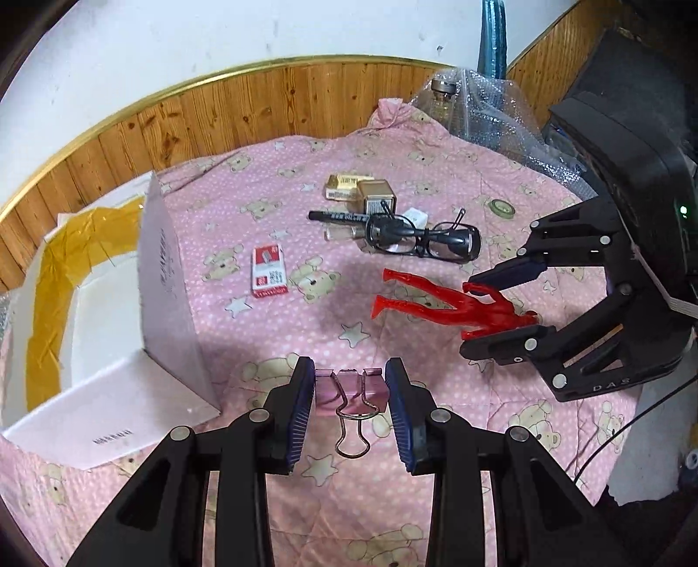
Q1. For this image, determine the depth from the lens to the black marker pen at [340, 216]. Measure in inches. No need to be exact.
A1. 14 in

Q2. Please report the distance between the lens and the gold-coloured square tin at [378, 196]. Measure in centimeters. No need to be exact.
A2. 34 cm

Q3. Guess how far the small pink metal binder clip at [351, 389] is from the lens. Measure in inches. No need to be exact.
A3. 5 in

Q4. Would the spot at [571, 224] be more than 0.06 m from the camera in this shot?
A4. yes

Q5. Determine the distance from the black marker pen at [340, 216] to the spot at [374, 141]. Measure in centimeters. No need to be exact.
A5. 35 cm

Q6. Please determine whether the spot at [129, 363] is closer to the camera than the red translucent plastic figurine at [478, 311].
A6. yes

